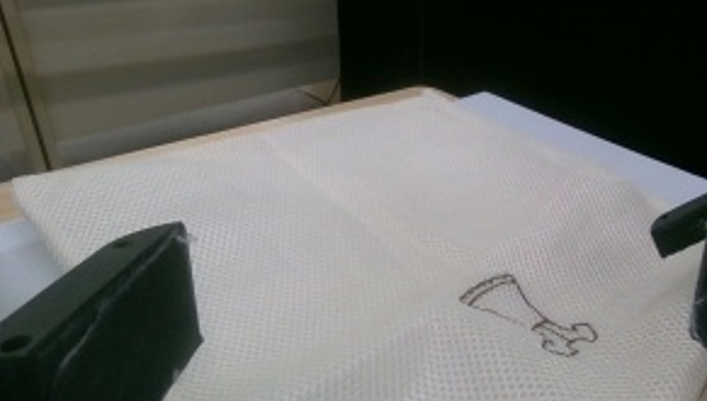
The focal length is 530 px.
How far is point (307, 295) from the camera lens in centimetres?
30.3

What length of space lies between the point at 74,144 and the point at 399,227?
53.66 inches

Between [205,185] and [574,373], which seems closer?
[574,373]

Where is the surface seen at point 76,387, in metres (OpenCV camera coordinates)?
(-0.032, 0.022, 0.063)

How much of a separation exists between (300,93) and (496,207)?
1581 millimetres

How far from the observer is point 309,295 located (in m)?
0.303

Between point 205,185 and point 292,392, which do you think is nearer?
point 292,392

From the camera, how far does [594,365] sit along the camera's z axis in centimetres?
25.7

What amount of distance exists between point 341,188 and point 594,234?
0.187m

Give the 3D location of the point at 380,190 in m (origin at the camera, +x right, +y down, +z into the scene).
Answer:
(0.021, -0.007, 0.404)

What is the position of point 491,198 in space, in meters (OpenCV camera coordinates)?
(0.106, -0.002, 0.395)

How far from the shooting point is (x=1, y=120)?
52.65 inches

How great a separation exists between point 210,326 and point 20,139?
136.0 cm

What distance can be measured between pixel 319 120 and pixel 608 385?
341 millimetres

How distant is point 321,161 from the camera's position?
44.0cm

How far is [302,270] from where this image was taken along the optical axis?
0.321m

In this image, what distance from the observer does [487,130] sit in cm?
49.4

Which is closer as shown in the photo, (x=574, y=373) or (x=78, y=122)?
(x=574, y=373)

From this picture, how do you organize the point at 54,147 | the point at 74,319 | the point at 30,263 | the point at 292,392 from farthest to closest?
the point at 54,147
the point at 30,263
the point at 292,392
the point at 74,319

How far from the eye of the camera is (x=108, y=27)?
1408mm

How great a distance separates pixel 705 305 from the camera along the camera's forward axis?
8.3 cm

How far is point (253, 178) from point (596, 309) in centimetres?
25.6

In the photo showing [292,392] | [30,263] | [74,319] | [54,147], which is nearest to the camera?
[74,319]
